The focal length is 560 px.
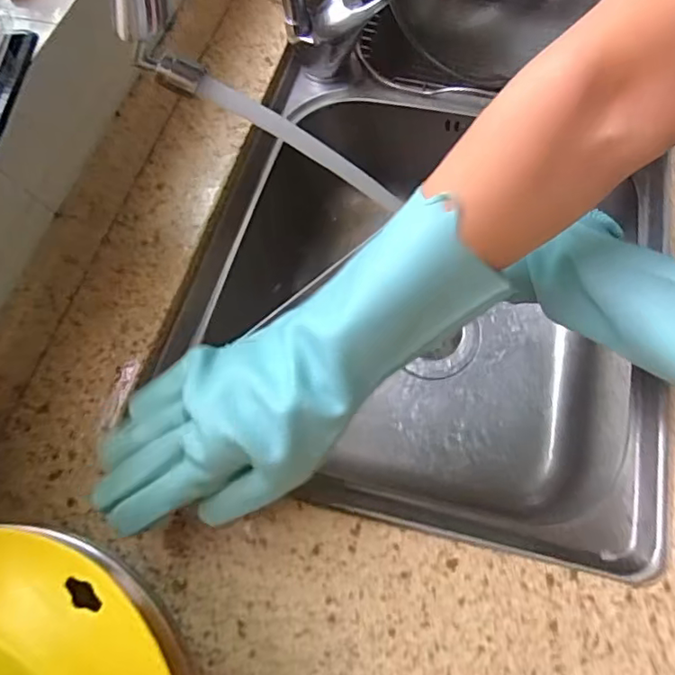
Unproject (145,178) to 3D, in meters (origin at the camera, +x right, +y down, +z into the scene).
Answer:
(-0.181, -0.159, 0.548)

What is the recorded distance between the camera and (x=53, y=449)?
48.8cm

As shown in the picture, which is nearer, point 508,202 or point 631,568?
point 508,202

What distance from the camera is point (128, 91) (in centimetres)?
53.0

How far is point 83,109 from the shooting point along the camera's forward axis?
537 millimetres

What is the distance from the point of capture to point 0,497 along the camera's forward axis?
18.99 inches

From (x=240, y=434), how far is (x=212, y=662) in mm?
166

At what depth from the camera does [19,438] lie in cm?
49.3

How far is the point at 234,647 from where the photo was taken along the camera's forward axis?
429 millimetres

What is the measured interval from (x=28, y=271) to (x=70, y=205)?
6.2cm

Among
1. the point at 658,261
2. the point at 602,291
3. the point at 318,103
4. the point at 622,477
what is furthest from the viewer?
the point at 318,103

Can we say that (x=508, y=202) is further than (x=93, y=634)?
No

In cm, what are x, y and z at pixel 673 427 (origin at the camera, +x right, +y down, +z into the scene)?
(25.2, 6.3, 41.3)

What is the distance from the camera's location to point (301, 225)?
2.047 ft

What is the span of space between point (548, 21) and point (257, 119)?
0.548m

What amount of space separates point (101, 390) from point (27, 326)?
74 millimetres

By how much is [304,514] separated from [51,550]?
0.158 meters

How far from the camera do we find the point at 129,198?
1.791ft

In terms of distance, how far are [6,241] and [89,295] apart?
0.250 feet

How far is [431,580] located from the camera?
1.359 feet

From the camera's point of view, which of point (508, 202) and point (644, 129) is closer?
point (644, 129)

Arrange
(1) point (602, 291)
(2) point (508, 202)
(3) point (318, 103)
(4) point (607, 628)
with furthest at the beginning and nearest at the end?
(3) point (318, 103), (4) point (607, 628), (1) point (602, 291), (2) point (508, 202)

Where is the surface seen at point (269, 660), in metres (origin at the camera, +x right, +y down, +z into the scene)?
(-0.037, 0.196, 0.423)
